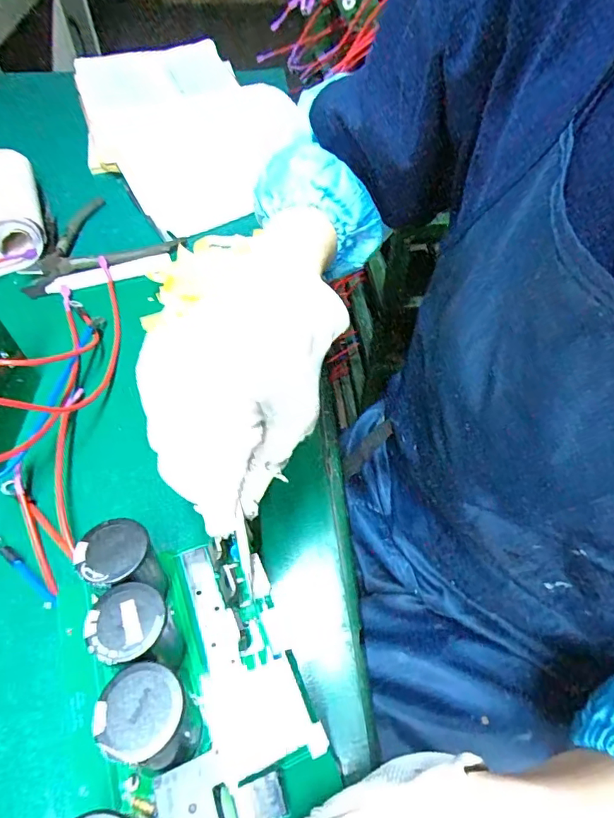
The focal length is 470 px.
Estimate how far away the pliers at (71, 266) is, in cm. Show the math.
Edges: (25, 294), (176, 243)
True size across the line of sight ≈ 16.0 cm
Size in the image = sqrt((176 - 25)^2 + (294 - 243)^2) = 159 px
Distance from the camera = focal length * true size / size in the image = 470 * 16.0 / 159 = 47.3 cm
